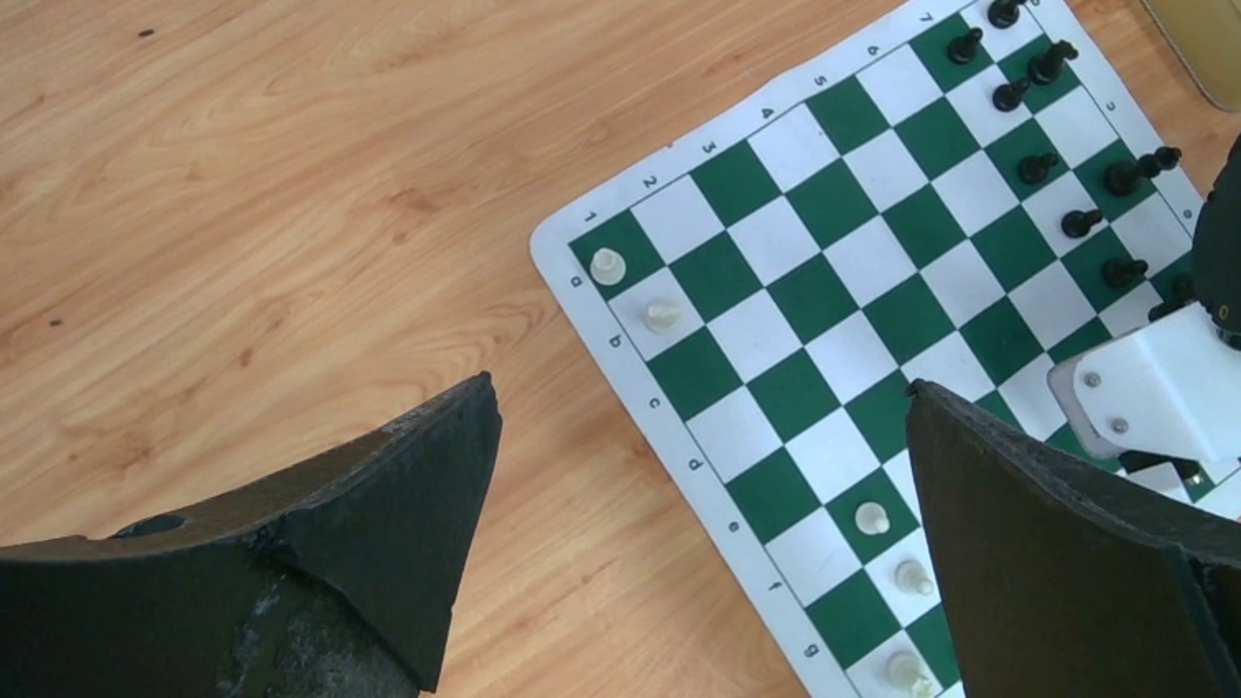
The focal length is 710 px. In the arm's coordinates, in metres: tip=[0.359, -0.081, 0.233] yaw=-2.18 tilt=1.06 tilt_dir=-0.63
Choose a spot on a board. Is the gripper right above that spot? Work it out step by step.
Board: pixel (843, 236)
Where the gripper would land: (689, 413)
Error right in the image: about 0.081 m
Error up in the image: about 0.095 m
Image right, in the arm's axes = (cos(yaw), sin(yaw)) = (cos(-2.18), sin(-2.18)) = (-0.572, -0.820)
Image up, in the arm's axes = (-sin(yaw), cos(yaw)) = (0.820, -0.572)
Move = error right * image right + error up * image up = 0.081 * (-0.572, -0.820) + 0.095 * (0.820, -0.572) = (0.032, -0.121) m
New position = tip + move = (0.359, -0.081) + (0.032, -0.121) = (0.391, -0.202) m
Length of the move = sqrt(0.032^2 + (-0.121)^2) = 0.125 m
Lined up (within 0.02 m)? 0.125 >= 0.02, so no
